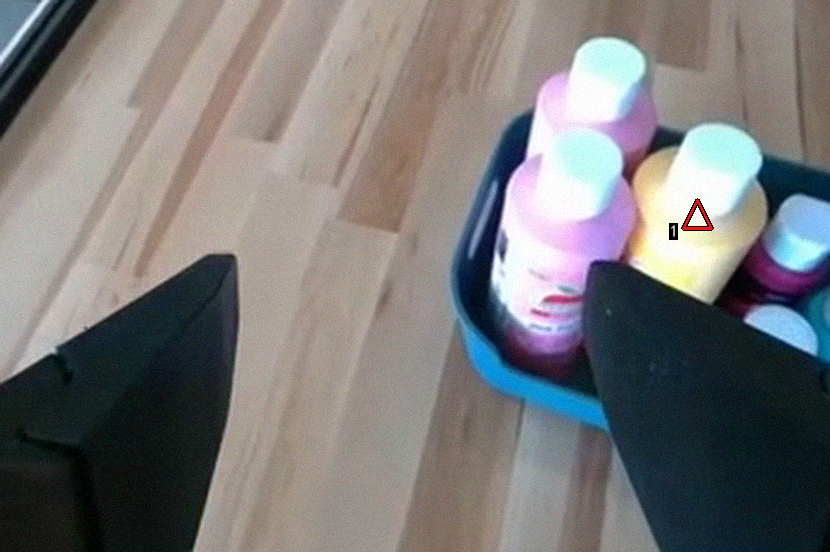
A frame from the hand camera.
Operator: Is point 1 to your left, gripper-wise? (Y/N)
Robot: N.
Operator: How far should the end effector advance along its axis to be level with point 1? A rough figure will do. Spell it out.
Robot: Sixteen centimetres.
